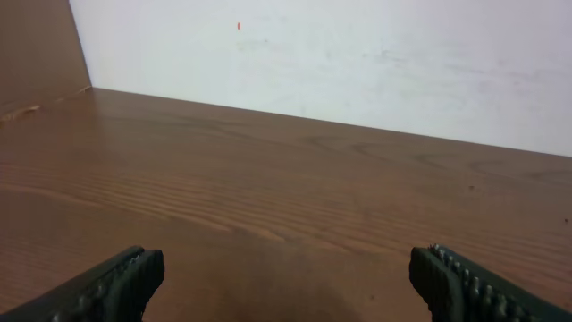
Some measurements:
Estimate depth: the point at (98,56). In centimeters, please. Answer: 62.5
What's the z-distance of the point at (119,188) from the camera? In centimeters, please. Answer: 37.2
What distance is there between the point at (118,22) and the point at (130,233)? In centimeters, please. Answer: 48.1
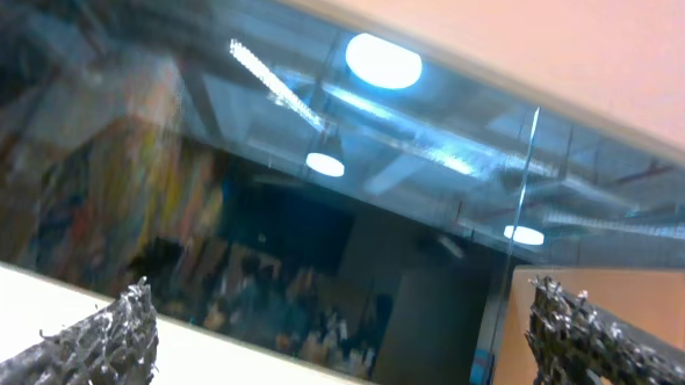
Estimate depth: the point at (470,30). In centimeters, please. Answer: 108.3
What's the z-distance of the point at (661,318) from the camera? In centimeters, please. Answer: 60.7
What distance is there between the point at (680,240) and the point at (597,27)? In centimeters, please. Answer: 161.8
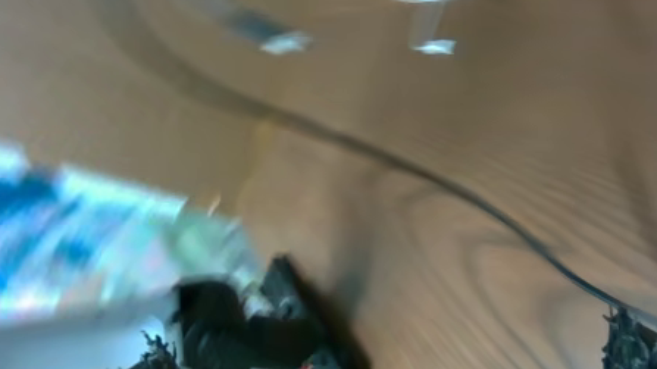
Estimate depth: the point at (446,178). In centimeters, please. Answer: 44.6
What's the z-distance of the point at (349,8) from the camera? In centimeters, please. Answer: 82.4
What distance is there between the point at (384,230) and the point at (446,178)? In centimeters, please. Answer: 10.2
